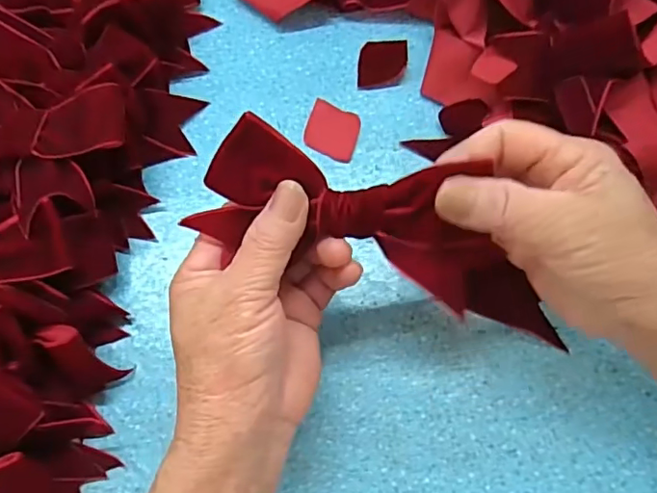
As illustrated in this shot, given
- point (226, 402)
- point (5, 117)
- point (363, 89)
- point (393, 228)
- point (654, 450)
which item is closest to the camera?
point (226, 402)

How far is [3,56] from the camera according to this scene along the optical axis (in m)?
0.365

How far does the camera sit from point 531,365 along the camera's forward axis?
11.87 inches

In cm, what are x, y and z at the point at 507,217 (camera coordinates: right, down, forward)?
(7.5, -1.2, 23.4)

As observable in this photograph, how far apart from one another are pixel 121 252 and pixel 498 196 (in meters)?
0.220

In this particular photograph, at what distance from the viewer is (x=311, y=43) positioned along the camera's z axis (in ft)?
1.269

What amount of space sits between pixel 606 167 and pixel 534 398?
0.129 metres

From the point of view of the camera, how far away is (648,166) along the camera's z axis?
1.007 feet

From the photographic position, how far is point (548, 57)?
0.318m

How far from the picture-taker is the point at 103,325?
317mm

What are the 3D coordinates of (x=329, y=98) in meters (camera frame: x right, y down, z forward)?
(0.001, -0.098, 0.369)

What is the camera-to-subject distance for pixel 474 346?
1.008 feet

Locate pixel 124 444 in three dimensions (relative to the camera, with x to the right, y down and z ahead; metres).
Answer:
(-0.108, 0.105, 0.296)

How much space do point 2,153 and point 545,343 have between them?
0.324 metres

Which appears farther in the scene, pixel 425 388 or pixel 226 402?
pixel 425 388

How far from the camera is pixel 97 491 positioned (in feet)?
0.941

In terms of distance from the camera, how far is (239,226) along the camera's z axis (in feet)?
0.827

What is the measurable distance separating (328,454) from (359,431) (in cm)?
2.0

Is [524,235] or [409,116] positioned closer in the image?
[524,235]

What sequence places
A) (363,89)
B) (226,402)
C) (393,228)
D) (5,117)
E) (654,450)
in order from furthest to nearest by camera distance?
1. (363,89)
2. (5,117)
3. (654,450)
4. (393,228)
5. (226,402)

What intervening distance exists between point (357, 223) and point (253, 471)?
11.3 cm

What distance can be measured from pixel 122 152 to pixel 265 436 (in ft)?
0.655

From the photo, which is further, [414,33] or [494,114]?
[414,33]
